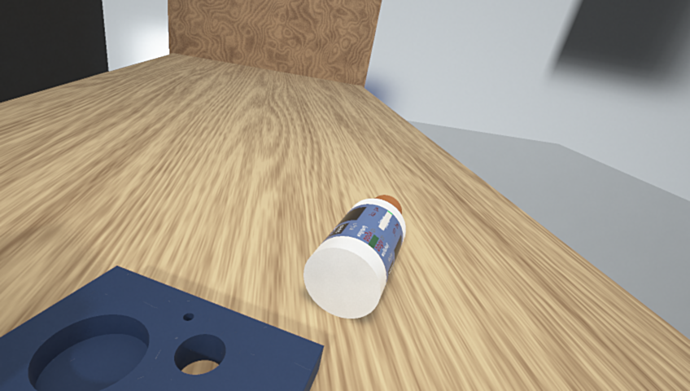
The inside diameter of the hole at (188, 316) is 0.005 m.
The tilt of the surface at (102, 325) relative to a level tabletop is 90°.
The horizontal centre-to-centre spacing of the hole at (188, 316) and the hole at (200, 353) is 0.024 m.
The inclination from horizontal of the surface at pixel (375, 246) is 29°.
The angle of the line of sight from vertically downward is 66°.
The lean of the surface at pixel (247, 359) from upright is 90°.
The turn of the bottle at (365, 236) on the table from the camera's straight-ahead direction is 15°.
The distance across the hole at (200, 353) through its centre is 0.022 m.
